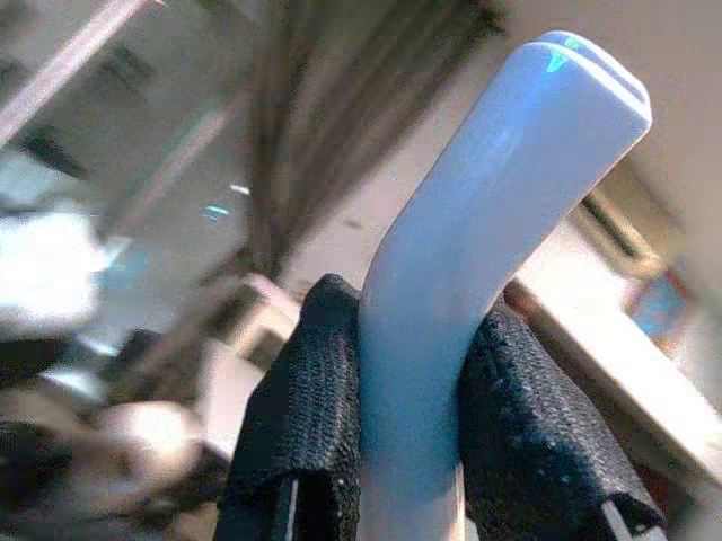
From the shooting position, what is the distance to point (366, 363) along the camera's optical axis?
0.256ft

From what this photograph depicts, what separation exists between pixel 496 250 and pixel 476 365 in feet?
0.060

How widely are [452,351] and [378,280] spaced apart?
0.056 ft

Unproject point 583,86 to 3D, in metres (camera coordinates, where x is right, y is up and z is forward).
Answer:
(0.033, 0.026, 0.066)

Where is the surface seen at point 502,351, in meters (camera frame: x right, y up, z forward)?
(0.022, -0.013, 0.069)

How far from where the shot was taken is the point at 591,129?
6.8 centimetres

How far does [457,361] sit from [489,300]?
11mm

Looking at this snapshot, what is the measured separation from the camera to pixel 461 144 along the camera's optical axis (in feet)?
0.242

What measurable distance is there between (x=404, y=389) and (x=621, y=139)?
0.171 ft

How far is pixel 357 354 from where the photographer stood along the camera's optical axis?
0.251 ft

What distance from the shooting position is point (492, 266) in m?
0.072

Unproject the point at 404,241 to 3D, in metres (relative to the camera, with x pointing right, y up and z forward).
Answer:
(0.007, 0.004, 0.076)

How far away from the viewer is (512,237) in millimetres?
72

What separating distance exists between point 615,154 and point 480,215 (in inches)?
0.93

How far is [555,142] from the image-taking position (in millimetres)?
68

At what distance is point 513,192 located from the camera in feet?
0.230

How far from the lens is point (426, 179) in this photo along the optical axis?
0.078 m
